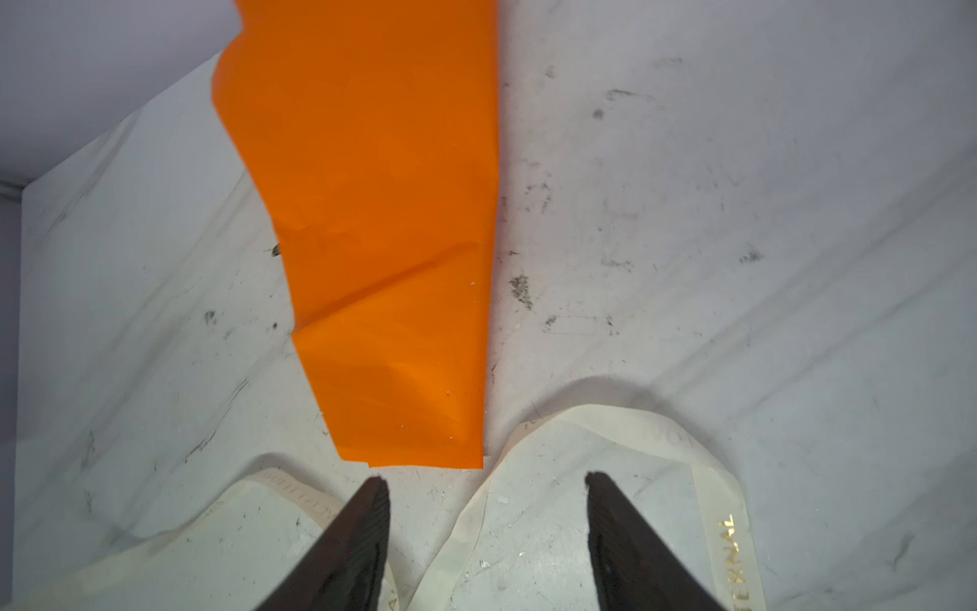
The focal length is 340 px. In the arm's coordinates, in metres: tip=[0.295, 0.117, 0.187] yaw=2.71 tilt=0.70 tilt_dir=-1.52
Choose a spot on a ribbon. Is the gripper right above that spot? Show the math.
Ribbon: pixel (634, 428)
Going straight down, the gripper lands at: (565, 402)
Offset right in the picture ≈ 0.046 m
Offset up in the picture ≈ -0.015 m
Picture right, in the arm's axes = (cos(yaw), sin(yaw)) = (cos(2.71), sin(2.71)) = (-0.908, 0.418)
Picture up, in the arm's axes = (-sin(yaw), cos(yaw)) = (-0.418, -0.908)
Move = offset right × picture right + offset up × picture up = 0.046 × (-0.908, 0.418) + (-0.015) × (-0.418, -0.908) = (-0.035, 0.033) m
Target = tip + move = (0.295, 0.117) + (-0.035, 0.033) = (0.260, 0.150) m
Distance to move = √((-0.035)² + 0.033²) = 0.048 m
Lined up (within 0.02 m)? 0.048 ≥ 0.02, so no
